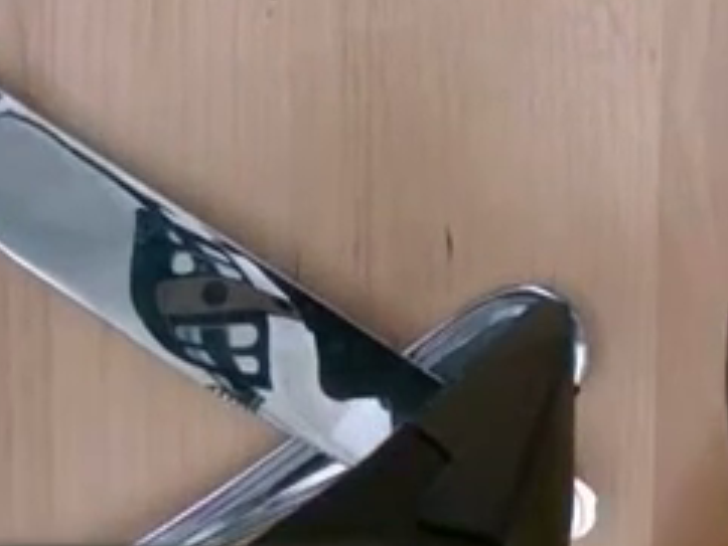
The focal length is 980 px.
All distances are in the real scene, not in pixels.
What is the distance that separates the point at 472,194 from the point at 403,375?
0.031m

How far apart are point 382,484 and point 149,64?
0.106 meters

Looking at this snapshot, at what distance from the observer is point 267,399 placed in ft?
0.523

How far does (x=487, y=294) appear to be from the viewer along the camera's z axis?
0.160 metres

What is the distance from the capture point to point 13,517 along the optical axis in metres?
0.168

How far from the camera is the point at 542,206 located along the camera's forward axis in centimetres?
15.8

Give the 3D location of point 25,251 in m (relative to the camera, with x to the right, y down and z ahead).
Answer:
(-0.049, -0.004, 0.159)

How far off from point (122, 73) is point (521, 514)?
0.113 m

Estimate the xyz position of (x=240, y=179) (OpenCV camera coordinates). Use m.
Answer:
(-0.019, -0.015, 0.159)

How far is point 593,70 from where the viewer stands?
155 mm

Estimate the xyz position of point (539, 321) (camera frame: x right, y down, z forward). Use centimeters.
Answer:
(1.8, 0.5, 9.8)

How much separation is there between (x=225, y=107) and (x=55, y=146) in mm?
25

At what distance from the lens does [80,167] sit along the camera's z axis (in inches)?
6.18

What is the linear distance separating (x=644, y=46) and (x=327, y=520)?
0.115 m

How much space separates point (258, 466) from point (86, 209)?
48mm

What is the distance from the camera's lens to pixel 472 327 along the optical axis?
0.160 meters

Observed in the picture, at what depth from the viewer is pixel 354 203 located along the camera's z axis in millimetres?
159

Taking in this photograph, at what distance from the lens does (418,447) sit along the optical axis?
72 mm
